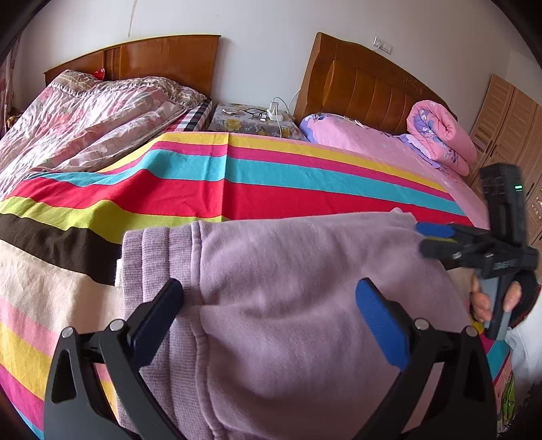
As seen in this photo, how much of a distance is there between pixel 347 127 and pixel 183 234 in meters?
1.169

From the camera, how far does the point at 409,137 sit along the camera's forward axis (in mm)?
1247

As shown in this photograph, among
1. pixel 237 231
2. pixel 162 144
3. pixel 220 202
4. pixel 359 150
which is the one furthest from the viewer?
pixel 359 150

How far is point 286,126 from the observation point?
1.092 metres

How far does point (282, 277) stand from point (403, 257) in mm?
116

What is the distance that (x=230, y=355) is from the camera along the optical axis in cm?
8.3

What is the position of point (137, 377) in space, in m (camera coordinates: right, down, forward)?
(-0.039, 0.046, 0.039)

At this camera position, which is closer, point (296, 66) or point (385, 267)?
point (385, 267)

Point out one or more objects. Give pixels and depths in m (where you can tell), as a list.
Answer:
- crumpled floral quilt [95,115]
- cluttered nightstand [254,122]: 1.041 m
- rolled pink duvet [440,135]
- wardrobe [508,115]
- striped bedsheet [271,176]: 0.283 m
- wooden headboard [366,81]: 1.108 m

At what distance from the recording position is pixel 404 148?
1.143 meters

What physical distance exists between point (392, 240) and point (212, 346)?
16.5 cm

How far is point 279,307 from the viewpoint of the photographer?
99 mm

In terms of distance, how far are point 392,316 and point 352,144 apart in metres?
0.937

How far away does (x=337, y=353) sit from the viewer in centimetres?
8.7

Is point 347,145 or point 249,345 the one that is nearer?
point 249,345

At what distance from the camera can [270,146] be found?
34.8 centimetres

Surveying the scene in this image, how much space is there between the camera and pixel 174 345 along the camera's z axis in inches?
3.26

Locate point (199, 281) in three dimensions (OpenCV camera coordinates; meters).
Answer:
(-0.037, 0.031, 0.102)
